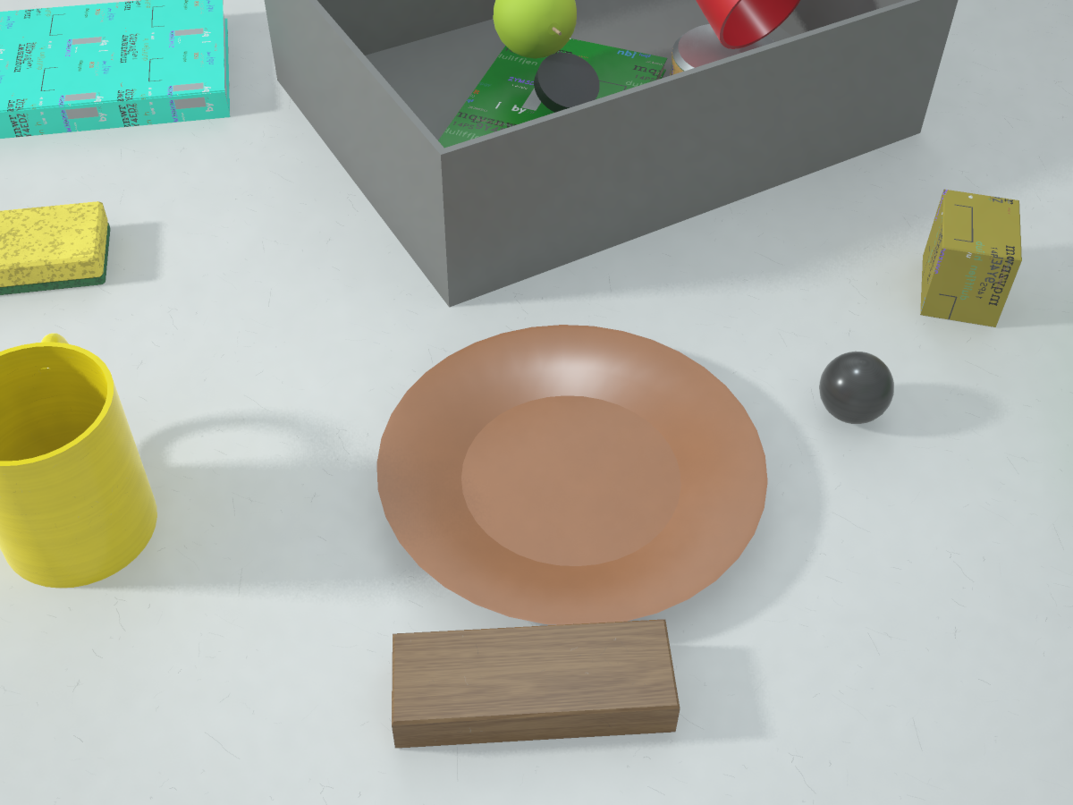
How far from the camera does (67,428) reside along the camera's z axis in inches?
26.76

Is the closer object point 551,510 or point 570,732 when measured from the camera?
point 570,732

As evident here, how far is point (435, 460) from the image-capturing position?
704mm

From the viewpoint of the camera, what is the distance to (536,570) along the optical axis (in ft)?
2.154

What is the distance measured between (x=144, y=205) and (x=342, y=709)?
1.414 ft

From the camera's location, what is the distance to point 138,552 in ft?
2.189

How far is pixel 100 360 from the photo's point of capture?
62.7 cm

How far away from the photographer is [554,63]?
92.3 centimetres

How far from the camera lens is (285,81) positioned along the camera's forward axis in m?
0.959

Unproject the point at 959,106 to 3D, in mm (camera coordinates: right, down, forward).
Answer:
(329, -230, 964)

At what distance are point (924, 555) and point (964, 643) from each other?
5.6cm

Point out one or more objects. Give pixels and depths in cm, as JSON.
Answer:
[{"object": "ball", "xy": [857, 387], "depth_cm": 70.8}, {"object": "box", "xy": [971, 258], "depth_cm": 76.1}]

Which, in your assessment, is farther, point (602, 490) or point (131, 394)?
point (131, 394)

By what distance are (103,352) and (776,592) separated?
0.434m

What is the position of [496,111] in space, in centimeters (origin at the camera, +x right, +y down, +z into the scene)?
(-3.0, -21.8, 92.9)

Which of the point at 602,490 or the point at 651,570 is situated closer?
the point at 651,570

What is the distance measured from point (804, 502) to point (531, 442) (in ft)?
0.521

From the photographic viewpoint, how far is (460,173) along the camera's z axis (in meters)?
0.733
